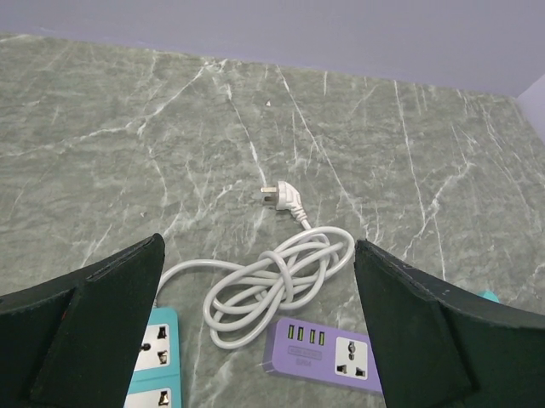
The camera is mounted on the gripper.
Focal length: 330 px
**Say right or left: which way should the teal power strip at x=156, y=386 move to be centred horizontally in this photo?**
Right

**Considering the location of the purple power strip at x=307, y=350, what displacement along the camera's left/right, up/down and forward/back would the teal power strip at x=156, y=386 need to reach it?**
Right by 12.4cm, up by 0.8cm and forward by 4.8cm

